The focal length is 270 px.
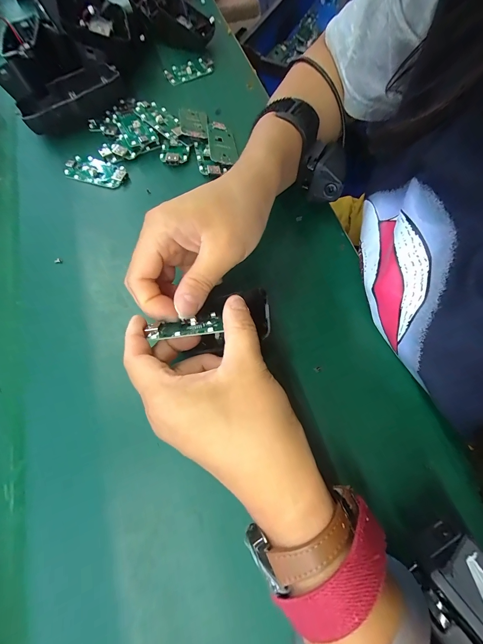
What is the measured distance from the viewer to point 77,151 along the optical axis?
28.7cm

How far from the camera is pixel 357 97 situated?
252 mm

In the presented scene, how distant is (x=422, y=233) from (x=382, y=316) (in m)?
0.062

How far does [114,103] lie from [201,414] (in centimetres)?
36.5

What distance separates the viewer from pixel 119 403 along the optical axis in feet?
1.177

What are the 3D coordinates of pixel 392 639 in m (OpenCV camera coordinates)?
(0.061, 0.128, 0.109)

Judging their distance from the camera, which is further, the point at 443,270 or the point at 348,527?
the point at 443,270

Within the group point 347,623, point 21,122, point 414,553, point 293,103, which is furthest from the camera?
point 21,122

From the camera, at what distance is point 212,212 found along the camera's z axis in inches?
6.54

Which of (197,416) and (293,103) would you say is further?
(293,103)

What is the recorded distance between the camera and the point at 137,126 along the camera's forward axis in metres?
0.291

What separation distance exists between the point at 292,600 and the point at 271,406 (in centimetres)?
8.0

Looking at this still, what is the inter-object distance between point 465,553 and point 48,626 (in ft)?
1.080

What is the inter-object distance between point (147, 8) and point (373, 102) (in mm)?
351

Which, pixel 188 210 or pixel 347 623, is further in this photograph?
pixel 188 210

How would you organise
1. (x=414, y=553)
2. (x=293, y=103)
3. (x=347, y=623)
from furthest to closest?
(x=293, y=103)
(x=414, y=553)
(x=347, y=623)

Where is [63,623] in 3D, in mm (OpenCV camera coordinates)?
(-157, 267, 240)

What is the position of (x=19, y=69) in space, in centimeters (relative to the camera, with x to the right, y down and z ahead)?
(-23.1, -26.2, 28.2)

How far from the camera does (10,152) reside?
1.087ft

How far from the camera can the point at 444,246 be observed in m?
0.172

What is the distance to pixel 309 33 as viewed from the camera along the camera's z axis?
0.676m

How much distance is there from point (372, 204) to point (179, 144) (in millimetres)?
212

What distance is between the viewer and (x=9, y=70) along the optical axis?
0.929 ft
